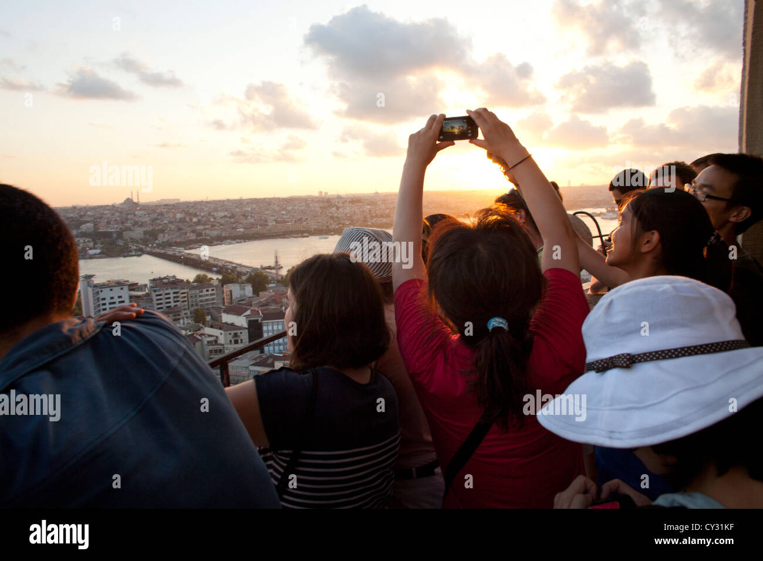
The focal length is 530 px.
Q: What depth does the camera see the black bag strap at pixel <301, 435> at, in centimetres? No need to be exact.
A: The black bag strap at pixel <301, 435> lies at roughly 126 centimetres from the camera.
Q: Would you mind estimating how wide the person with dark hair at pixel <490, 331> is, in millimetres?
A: The real-world width of the person with dark hair at pixel <490, 331> is close to 440 millimetres.
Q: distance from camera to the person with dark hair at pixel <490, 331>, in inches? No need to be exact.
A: The camera is separated from the person with dark hair at pixel <490, 331> by 48 inches.
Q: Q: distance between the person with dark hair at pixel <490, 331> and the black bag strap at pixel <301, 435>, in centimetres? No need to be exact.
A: The real-world distance between the person with dark hair at pixel <490, 331> and the black bag strap at pixel <301, 435> is approximately 51 centimetres.
